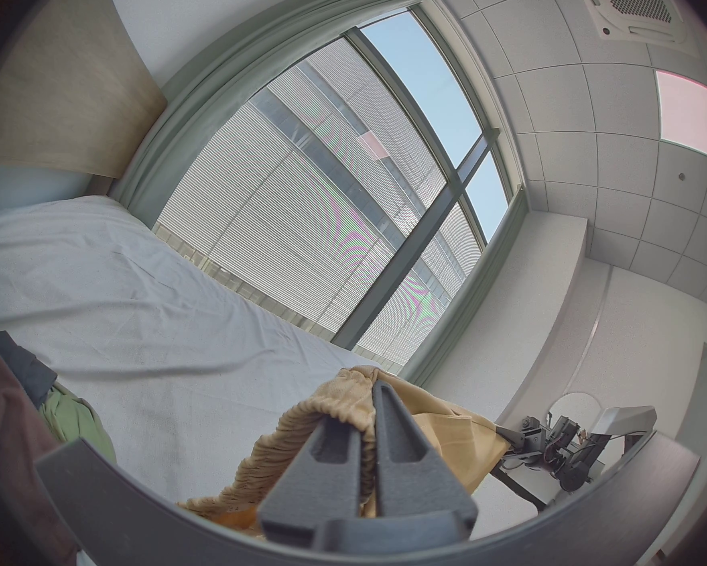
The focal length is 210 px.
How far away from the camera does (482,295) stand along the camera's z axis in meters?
1.96

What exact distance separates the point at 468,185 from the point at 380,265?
1.22 meters

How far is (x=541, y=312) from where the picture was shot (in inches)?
61.11

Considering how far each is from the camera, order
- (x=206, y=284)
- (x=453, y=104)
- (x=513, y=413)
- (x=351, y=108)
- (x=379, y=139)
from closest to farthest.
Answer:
1. (x=206, y=284)
2. (x=351, y=108)
3. (x=379, y=139)
4. (x=453, y=104)
5. (x=513, y=413)

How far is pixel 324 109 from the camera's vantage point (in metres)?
0.99

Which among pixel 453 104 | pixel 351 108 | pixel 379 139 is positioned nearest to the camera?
pixel 351 108

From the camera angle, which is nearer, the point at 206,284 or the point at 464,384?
the point at 206,284

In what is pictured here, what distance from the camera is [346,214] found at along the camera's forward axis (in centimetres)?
128.4

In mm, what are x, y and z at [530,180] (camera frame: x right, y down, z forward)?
(2037, -1175, 1745)

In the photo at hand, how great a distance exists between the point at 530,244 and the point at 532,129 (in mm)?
1276

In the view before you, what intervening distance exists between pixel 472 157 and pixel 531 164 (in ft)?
2.67

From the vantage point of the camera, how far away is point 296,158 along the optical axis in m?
1.03

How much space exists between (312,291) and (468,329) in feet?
5.47

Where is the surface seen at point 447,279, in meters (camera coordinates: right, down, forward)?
(0.887, -0.025, 1.860)

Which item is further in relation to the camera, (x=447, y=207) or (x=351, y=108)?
(x=447, y=207)

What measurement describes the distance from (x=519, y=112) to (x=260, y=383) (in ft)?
8.71

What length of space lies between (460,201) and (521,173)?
1065mm

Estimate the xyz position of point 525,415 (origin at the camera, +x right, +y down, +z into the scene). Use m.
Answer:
(1.868, 1.489, 1.624)

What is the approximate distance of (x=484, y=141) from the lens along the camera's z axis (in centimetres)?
159.8

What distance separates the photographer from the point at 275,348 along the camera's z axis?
2.450 ft

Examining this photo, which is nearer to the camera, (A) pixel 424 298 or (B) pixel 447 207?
(B) pixel 447 207

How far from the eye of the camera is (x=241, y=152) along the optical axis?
2.872ft

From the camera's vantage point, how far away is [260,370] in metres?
0.56
